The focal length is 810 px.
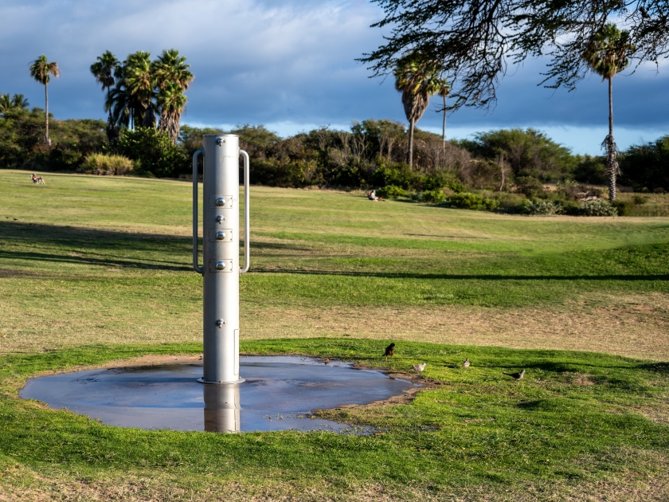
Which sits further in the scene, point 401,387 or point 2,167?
point 2,167

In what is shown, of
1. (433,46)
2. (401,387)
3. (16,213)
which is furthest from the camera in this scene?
(16,213)

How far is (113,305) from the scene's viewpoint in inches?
698

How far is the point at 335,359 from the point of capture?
10734 millimetres

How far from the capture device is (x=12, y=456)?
5.71 metres

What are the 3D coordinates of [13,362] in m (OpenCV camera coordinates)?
(-4.00, 1.38, 10.11)

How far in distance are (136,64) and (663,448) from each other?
68.5 metres

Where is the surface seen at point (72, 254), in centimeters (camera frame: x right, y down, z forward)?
(-856, 12, 2652)

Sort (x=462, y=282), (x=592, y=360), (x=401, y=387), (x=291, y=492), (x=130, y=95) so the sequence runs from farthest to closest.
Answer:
1. (x=130, y=95)
2. (x=462, y=282)
3. (x=592, y=360)
4. (x=401, y=387)
5. (x=291, y=492)

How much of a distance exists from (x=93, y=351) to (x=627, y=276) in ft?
63.2

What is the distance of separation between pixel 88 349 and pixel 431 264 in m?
17.8

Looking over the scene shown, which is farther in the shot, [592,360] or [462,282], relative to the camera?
[462,282]

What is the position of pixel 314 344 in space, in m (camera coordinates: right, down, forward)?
(-0.31, 1.41, 12.26)

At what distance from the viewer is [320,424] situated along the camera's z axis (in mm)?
6941

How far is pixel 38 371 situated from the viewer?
9.44 m

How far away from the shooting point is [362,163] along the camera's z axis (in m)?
68.8

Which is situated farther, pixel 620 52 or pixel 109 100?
pixel 109 100

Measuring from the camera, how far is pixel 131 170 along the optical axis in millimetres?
66750

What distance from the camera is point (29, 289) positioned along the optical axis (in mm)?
19266

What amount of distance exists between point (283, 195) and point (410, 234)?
18.8m

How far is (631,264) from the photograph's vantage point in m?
27.6

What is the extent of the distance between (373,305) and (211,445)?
13.8m

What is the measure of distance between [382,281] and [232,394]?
15.5 meters
